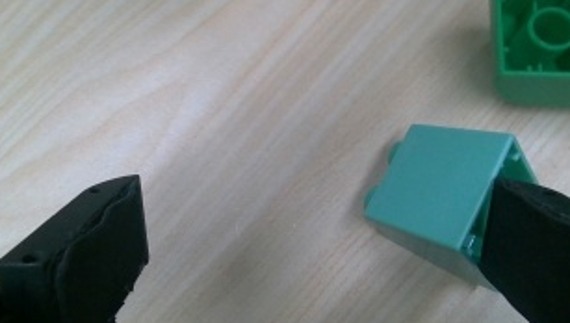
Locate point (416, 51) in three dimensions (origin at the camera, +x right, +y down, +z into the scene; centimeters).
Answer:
(4.4, -3.7, 13.8)

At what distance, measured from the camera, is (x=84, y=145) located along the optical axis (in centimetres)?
13.8

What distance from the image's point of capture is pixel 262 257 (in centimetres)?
12.3

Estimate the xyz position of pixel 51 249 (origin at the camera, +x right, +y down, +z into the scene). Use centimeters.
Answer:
(-3.8, 1.4, 6.3)

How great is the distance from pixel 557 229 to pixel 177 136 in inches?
4.27

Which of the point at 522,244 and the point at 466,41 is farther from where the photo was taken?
the point at 466,41

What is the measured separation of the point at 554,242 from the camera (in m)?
0.07

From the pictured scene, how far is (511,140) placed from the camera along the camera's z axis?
9.2 cm

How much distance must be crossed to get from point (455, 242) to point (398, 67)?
71mm

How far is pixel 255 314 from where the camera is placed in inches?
4.68

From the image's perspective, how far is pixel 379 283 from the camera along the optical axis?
0.389 ft

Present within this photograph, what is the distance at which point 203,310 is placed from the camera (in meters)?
0.12

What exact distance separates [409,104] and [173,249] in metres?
0.09

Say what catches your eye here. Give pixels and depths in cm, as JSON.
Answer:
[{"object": "small teal block", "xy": [442, 190], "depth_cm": 10.2}]

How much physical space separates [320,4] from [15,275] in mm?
125

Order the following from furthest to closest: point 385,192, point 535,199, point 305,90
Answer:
point 305,90, point 385,192, point 535,199

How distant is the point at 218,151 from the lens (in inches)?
5.25
